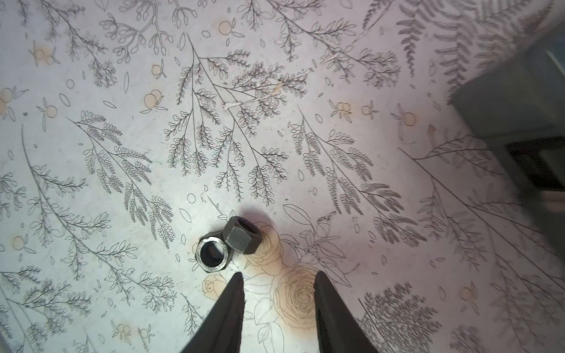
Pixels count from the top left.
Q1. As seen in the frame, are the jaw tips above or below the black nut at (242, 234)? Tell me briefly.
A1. In the frame, the jaw tips are below the black nut at (242, 234).

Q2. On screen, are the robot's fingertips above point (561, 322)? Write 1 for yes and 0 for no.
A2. 1.

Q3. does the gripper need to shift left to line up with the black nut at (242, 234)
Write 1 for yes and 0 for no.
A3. 1

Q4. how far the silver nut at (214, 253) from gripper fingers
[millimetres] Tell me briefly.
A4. 50 millimetres away.

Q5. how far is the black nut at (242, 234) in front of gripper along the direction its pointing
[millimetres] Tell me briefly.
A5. 23 millimetres in the pointing direction.

